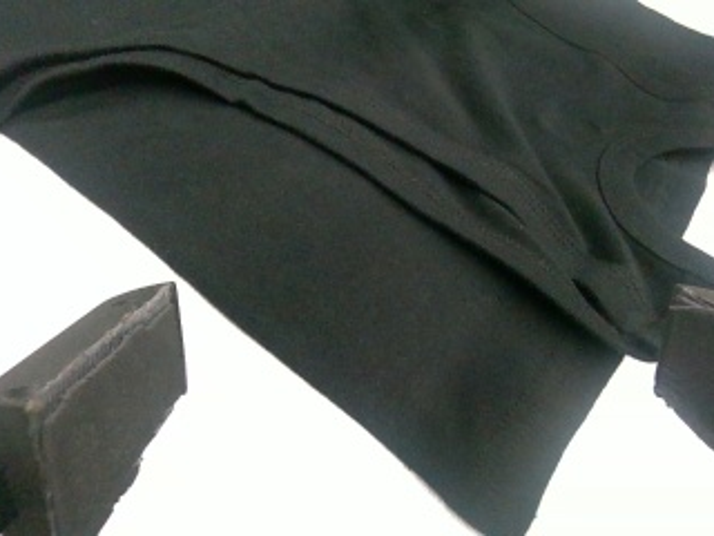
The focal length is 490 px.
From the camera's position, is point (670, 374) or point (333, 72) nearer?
point (670, 374)

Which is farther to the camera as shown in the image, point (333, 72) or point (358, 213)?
point (333, 72)

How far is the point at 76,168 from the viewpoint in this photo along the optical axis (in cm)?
16.8

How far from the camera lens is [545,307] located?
0.164 metres

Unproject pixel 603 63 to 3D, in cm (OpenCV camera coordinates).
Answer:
(14.0, -11.6, 26.7)

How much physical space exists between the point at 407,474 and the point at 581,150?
0.169 meters

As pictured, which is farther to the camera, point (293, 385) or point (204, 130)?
point (204, 130)

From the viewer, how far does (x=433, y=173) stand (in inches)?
7.57

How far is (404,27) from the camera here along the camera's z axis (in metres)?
0.257

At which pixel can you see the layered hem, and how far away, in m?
(485, 224), 0.179 m

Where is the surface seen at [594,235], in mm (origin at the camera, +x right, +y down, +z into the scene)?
(91, -12, 180)

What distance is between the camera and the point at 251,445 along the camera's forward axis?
0.126 m

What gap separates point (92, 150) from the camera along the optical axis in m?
0.174

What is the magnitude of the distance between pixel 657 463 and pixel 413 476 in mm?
76

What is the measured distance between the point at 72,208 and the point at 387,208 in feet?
0.343

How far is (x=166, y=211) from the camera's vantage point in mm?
163

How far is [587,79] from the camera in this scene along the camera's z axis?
0.256 metres

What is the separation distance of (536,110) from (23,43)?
0.226 meters
